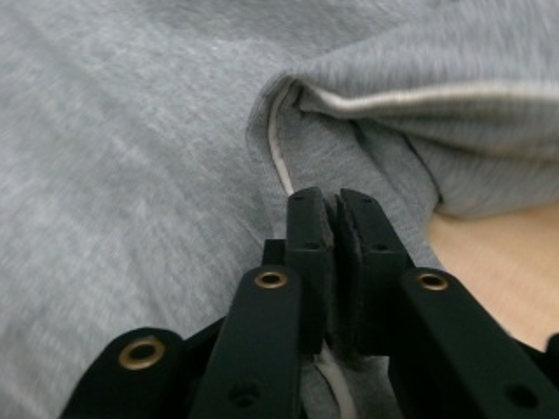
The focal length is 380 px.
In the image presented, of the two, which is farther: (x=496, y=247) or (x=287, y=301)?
(x=496, y=247)

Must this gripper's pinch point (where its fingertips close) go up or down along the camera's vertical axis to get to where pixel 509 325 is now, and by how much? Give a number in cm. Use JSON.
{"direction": "down", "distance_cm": 2.9}

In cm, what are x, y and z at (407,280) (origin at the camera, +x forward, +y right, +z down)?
(7.1, 2.5, 1.4)

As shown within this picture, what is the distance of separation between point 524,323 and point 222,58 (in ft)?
0.485

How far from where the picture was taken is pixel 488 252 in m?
0.122

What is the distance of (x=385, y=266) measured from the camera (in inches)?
2.98

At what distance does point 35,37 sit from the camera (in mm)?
162

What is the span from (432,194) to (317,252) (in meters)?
0.056

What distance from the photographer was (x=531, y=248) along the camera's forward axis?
122 millimetres

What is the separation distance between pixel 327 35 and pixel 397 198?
8.8cm

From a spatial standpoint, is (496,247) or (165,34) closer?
(496,247)

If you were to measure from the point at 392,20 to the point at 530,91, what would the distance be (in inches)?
3.13

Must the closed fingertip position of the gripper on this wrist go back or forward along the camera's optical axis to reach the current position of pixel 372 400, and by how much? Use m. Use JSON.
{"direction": "back", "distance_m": 0.029}

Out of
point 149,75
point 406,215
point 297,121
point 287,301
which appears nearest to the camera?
point 287,301

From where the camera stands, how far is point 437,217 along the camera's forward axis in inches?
4.53

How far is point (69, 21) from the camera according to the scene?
0.163 metres

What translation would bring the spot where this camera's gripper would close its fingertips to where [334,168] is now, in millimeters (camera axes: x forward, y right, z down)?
(10, 3, -20)

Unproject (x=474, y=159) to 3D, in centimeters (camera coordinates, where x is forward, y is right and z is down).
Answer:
(11.4, 6.0, -1.5)

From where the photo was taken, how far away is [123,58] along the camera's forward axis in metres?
0.160

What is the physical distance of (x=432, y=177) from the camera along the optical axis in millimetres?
117

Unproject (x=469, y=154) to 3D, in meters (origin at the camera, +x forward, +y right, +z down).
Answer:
(0.115, 0.059, -0.017)

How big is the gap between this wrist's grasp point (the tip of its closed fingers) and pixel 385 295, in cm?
3.7

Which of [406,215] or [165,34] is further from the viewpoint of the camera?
[165,34]

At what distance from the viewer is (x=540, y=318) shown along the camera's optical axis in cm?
11.3

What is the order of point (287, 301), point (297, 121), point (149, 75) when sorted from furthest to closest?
point (149, 75) > point (297, 121) > point (287, 301)

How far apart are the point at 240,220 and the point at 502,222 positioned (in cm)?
8.7

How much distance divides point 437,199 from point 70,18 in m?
0.165
